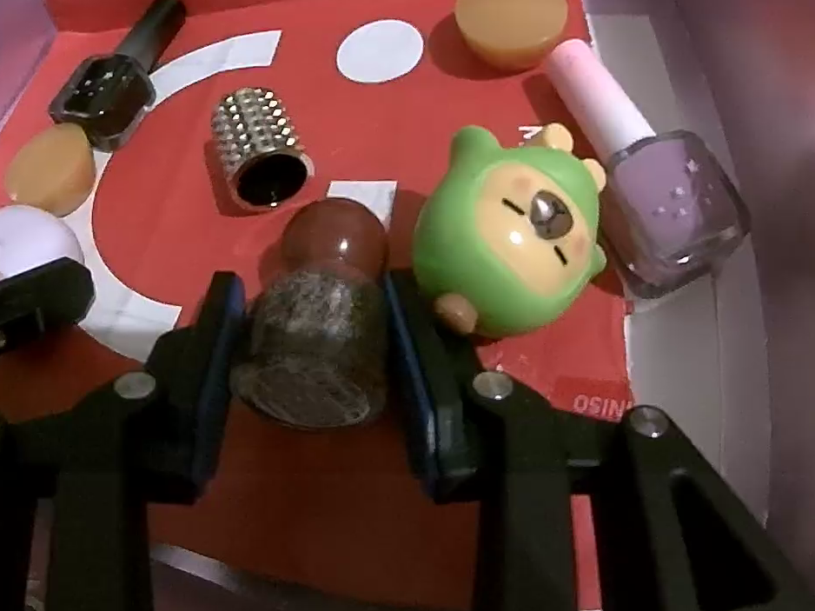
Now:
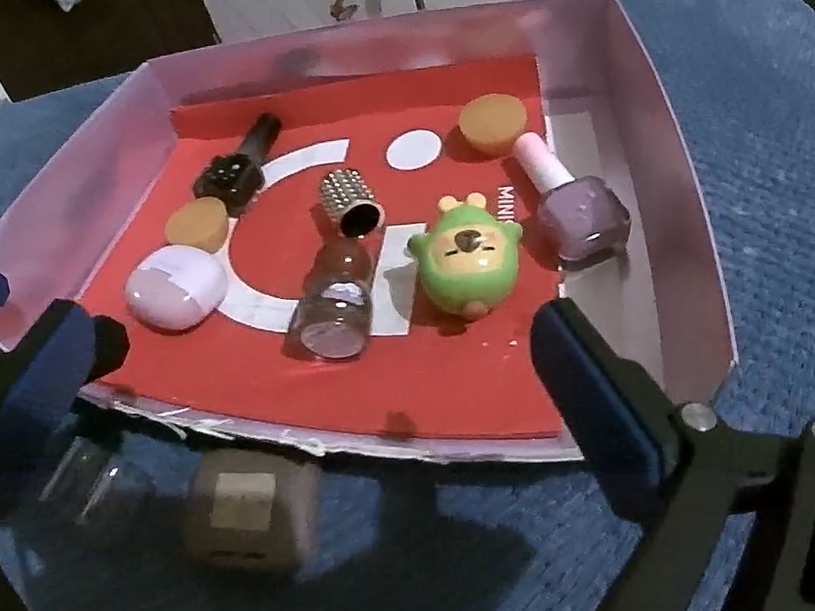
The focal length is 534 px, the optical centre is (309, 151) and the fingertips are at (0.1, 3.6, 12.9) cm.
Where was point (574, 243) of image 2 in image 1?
[662, 255]
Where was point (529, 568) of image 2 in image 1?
out of view
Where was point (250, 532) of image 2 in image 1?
out of view
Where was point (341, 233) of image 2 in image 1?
[238, 197]
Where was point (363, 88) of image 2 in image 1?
out of view
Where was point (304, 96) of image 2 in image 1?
out of view
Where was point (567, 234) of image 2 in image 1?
[650, 236]
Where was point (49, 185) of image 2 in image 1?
out of view
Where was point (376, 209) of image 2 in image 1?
[299, 161]
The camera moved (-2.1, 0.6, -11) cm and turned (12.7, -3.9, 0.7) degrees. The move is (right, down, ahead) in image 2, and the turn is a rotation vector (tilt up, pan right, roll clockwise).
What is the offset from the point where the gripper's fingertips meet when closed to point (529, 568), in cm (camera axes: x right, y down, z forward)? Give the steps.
Match in image 1: out of view, so can't triangulate
Estimated depth ~ 11.9 cm
Right of the camera ~ 6.9 cm
Down from the camera ~ 13.2 cm
From the fingertips = (right, down, depth) - fingertips = (6.9, 13.2, 11.9) - (0.1, 3.6, 12.9) = (6.8, 9.6, -1.0) cm
Would the fingertips close on that exact spot? no
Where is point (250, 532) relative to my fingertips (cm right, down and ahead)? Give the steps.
Match in image 1: out of view, so can't triangulate
Estimated depth ~ 14.4 cm
Right of the camera ~ -2.0 cm
Down from the camera ~ 12.7 cm
From the fingertips = (right, down, depth) - fingertips = (-2.0, 12.7, 14.4) - (0.1, 3.6, 12.9) = (-2.1, 9.1, 1.5) cm
Would the fingertips close on that exact spot? no
